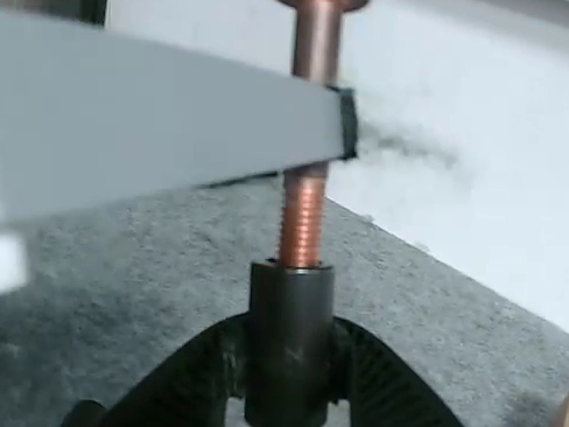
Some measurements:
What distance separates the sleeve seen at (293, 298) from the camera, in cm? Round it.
I'd estimate 11 centimetres.
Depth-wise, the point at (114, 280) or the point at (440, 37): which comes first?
It's the point at (114, 280).
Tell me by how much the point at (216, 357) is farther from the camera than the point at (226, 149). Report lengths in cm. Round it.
The point at (216, 357) is 2 centimetres farther back.
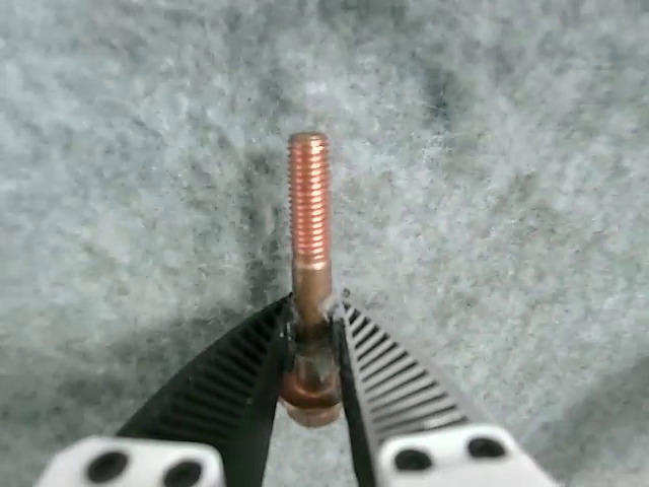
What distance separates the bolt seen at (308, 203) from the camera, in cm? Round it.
I'd estimate 10 centimetres.
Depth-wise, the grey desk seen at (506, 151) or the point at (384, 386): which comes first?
It's the point at (384, 386).
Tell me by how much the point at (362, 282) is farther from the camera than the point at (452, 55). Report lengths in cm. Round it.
The point at (362, 282) is 3 centimetres farther back.
